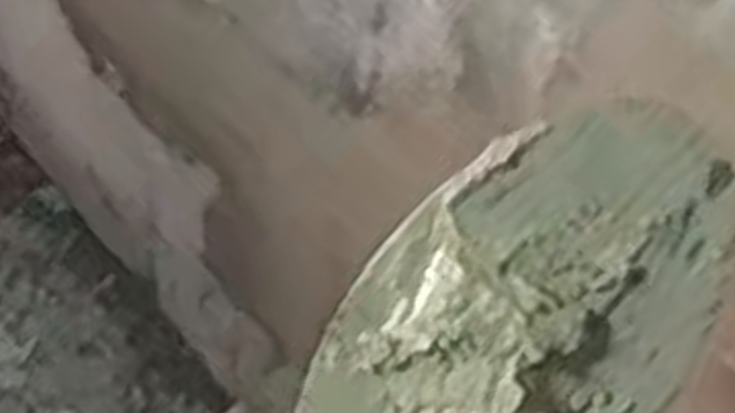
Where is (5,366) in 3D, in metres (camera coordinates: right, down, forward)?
(-0.517, 0.229, 2.024)

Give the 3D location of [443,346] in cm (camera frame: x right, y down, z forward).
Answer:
(2.3, 4.3, 43.7)

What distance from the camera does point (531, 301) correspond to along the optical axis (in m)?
0.436

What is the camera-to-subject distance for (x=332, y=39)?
863mm

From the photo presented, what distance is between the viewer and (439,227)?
17.30 inches

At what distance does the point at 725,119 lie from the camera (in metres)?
0.559

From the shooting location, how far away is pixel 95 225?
1997mm

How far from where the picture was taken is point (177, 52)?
1206 mm

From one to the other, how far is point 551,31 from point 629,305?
0.658 ft

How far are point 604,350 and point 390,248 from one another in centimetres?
8.0

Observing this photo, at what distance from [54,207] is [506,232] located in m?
1.724

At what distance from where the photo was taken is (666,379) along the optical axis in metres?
0.466

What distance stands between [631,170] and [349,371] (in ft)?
0.353

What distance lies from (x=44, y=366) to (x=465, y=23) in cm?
144.9

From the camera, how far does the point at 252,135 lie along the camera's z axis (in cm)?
119.6

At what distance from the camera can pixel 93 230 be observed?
200.8 centimetres

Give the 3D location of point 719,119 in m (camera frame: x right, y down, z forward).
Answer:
(0.135, -0.033, 0.560)

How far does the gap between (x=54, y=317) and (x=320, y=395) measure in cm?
164.9
